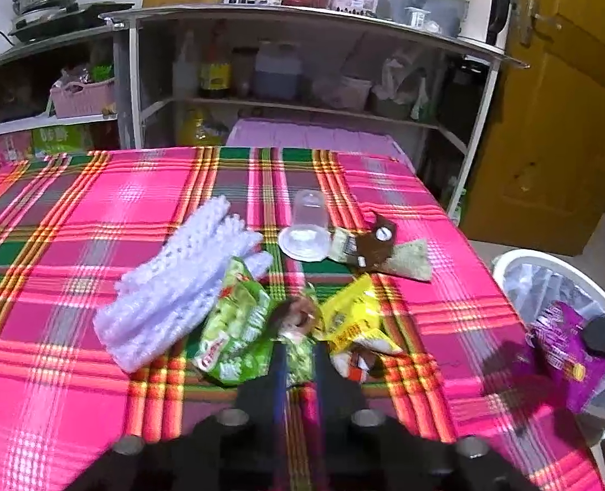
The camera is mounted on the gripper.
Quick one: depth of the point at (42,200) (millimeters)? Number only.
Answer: 291
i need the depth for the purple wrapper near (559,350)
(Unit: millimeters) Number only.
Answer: 133
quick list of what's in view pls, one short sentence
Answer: A checked cloth with foam netting, several wrappers and a clear plastic cup on it, plus a bin, shelves and a door behind.
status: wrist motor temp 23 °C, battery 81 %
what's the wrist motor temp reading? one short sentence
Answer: The wrist motor temp is 23 °C.
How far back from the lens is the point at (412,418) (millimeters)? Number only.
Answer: 159
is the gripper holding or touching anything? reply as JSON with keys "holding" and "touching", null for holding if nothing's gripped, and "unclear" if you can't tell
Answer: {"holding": null, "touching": "unclear"}
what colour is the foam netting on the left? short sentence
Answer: The foam netting is white with a slight lavender tint.
